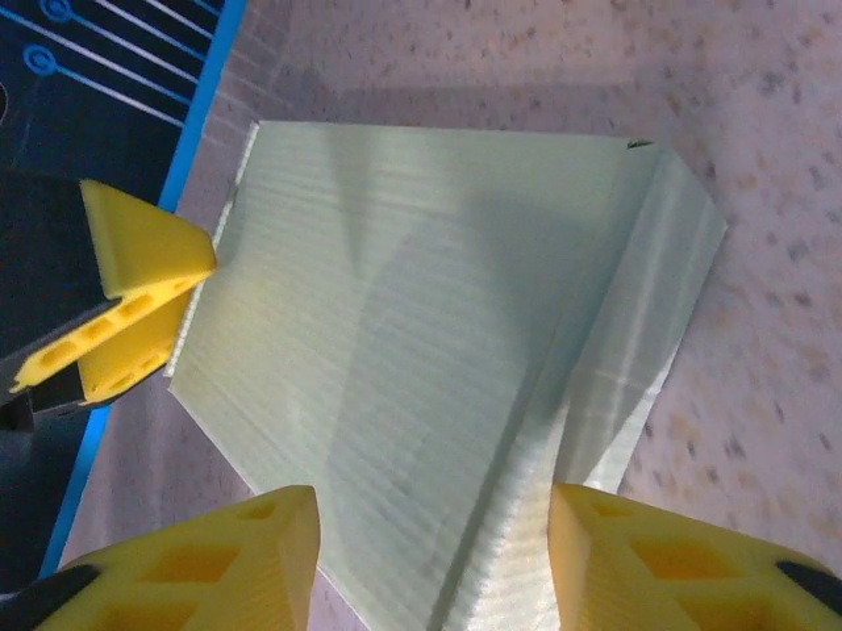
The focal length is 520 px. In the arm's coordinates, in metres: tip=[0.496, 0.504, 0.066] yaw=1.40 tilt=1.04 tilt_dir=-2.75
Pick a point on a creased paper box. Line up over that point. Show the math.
Creased paper box: at (434, 308)
Going straight down, the gripper lands at: (439, 511)
Error right in the image ≈ 0.001 m
Error up in the image ≈ 0.040 m
Image right, in the arm's axes = (cos(yaw), sin(yaw)) = (cos(1.40), sin(1.40)) = (0.170, 0.985)
Image up, in the arm's axes = (-sin(yaw), cos(yaw)) = (-0.985, 0.170)
Move = error right · image right + error up · image up = 0.001 · (0.170, 0.985) + 0.040 · (-0.985, 0.170) = (-0.039, 0.008) m
Target = tip + move = (0.496, 0.504) + (-0.039, 0.008) = (0.457, 0.512) m
Distance to move = √((-0.039)² + 0.008²) = 0.040 m
Lined up before moving (within 0.02 m)? 0.040 ≥ 0.02, so no
